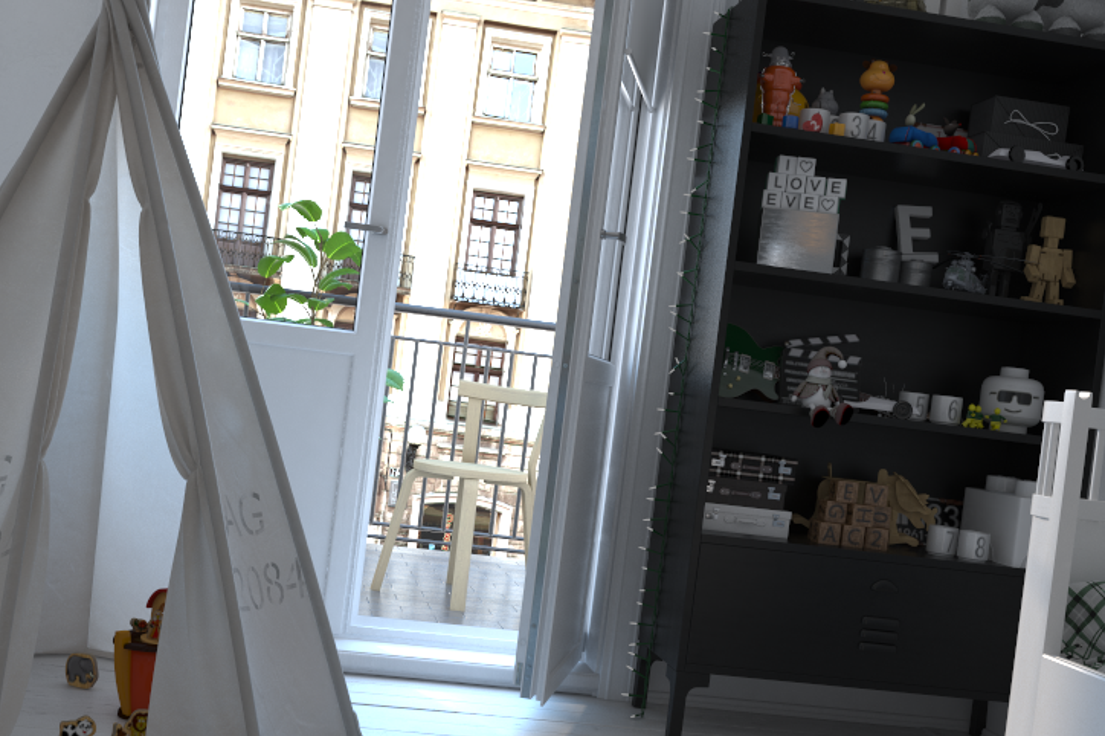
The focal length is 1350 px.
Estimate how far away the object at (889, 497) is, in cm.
326.7
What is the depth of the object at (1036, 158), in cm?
313.0
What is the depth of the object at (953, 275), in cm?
319.5
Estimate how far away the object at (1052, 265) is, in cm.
321.0
